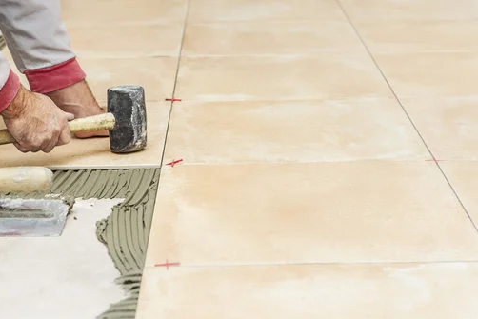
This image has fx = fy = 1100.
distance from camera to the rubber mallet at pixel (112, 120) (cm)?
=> 184.5 centimetres
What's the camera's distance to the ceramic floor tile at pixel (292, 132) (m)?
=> 1.975 metres
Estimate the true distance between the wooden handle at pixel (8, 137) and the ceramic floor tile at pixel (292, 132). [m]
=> 0.524 metres
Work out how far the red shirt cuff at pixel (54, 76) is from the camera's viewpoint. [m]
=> 1.946 metres
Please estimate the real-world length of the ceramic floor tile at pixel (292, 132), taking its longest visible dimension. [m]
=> 0.447 metres
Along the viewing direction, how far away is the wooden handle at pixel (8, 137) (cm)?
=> 175.8 centimetres
